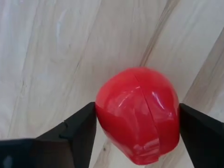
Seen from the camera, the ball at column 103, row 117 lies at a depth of 3.7 in.
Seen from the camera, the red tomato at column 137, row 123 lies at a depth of 3.2 in.
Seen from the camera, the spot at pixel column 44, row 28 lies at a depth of 5.2 in.
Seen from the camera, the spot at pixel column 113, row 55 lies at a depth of 5.0 in.
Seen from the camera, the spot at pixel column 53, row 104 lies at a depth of 5.8 in.
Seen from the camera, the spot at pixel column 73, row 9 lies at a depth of 4.9 in.
